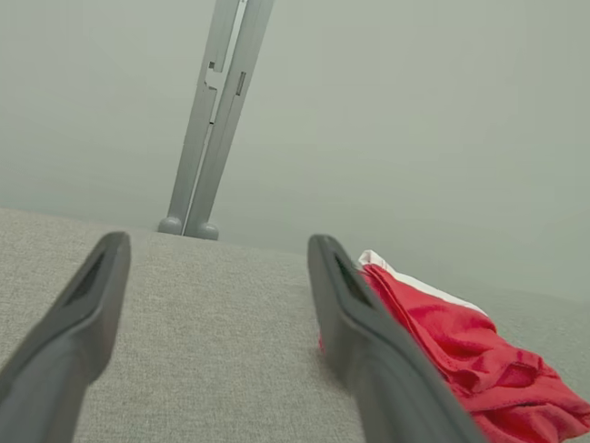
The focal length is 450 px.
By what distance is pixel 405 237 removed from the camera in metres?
0.902

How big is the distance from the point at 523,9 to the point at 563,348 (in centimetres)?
53.1

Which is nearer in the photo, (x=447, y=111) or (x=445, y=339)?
(x=445, y=339)

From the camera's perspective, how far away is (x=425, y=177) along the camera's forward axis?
85.1 cm

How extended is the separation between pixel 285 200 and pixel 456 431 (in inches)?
28.76

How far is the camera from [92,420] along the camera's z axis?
0.218 meters

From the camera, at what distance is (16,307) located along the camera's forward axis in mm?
265

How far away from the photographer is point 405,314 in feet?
1.122

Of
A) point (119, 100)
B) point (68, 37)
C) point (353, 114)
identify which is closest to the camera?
point (68, 37)

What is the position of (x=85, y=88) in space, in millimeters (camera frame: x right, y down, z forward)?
(-308, -199, 608)

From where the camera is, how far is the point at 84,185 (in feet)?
2.202

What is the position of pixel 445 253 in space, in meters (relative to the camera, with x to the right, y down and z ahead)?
(0.288, 0.062, 0.947)

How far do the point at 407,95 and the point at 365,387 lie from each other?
0.746m

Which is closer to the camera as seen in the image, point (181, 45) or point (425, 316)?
point (425, 316)

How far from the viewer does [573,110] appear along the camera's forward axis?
872 millimetres

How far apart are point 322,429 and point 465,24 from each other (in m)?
0.679

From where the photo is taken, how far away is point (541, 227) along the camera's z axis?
0.984 metres

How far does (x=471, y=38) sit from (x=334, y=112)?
0.238 meters

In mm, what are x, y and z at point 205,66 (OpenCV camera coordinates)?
(-134, -233, 650)

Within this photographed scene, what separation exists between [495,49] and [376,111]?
207 mm

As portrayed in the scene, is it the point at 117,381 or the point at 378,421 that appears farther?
the point at 117,381

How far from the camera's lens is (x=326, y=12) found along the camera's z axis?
66.9 centimetres

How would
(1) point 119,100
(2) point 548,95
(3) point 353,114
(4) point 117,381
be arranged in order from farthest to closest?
(2) point 548,95
(3) point 353,114
(1) point 119,100
(4) point 117,381
